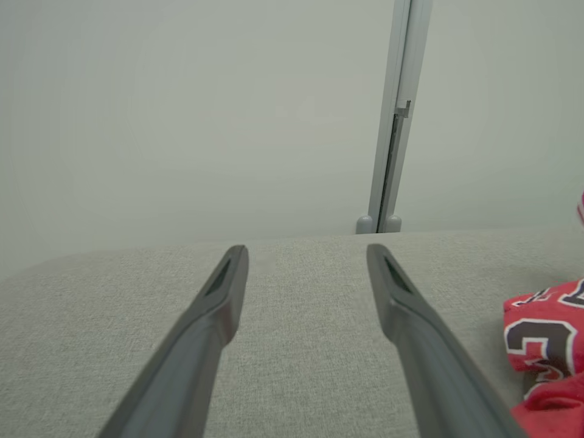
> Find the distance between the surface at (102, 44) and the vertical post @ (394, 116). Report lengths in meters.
0.57
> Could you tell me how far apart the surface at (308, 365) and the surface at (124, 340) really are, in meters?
0.15
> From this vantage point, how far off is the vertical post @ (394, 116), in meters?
0.64
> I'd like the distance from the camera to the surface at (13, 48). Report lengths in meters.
0.54
